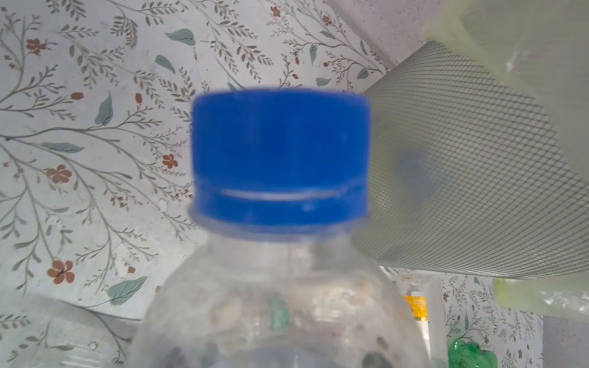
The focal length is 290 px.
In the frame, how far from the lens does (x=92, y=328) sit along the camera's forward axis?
219mm

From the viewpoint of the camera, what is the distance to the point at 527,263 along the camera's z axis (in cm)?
21.3

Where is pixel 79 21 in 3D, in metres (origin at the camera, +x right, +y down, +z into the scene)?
(-0.201, -0.141, 0.265)

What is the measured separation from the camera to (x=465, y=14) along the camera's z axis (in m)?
0.21

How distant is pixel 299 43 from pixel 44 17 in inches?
11.17

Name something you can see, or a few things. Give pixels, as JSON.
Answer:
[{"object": "blue cap", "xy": [278, 164]}]

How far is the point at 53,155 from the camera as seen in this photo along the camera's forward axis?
23.1cm

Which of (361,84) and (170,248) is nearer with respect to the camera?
(170,248)

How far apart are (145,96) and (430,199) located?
0.28m

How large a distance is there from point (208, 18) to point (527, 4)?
0.985 ft

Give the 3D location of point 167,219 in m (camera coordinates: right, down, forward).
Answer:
(-0.125, 0.033, 0.269)

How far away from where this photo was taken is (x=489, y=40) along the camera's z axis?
0.19 meters

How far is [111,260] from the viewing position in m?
0.24

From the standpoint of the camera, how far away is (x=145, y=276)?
0.25m

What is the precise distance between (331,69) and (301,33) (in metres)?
0.06

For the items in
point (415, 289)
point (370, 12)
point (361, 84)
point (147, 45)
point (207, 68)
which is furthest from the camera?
point (370, 12)

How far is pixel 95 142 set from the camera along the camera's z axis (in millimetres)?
251

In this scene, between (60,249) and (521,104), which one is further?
(60,249)
